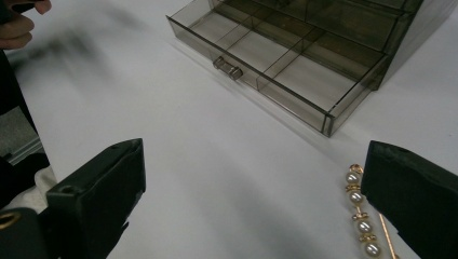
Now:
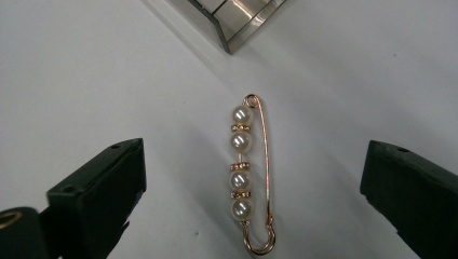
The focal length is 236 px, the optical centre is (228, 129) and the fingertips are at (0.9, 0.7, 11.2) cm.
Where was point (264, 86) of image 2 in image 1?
[360, 159]
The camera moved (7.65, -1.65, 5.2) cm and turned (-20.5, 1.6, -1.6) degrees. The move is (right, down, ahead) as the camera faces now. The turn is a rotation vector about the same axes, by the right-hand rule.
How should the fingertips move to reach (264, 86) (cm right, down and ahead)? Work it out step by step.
Same point in image 1: (360, 159)
Lens distortion: small
With the camera's turn undone = (360, 159) rotated by (20.5, -1.6, 1.6) degrees = (354, 77)
Shift in x = 354 − 264 = 90 px
Pixels from centre = 354 − 228 = 126 px
Depth = (focal length × move right − pixels from centre × move ahead) ÷ shift = (236 × 7.65 − 126 × 5.2) ÷ 90 = (1805.4 − 655.2) ÷ 90 = 1150.2 ÷ 90 = 12.8 cm
Right of the camera = (x − centre x) × depth ÷ focal length = (264 − 228) × 12.8 ÷ 236 = 2.0 cm
Down from the camera = (y − centre y) × depth ÷ focal length = (86 − 129) × 12.8 ÷ 236 = -2.3 cm
From the fingertips = (right, down, depth) − fingertips = (2.0, -2.3, 12.8) − (0.9, 0.7, 11.2) = (1.1, -3.0, 1.6) cm
Would closing now pinch that exact spot? no
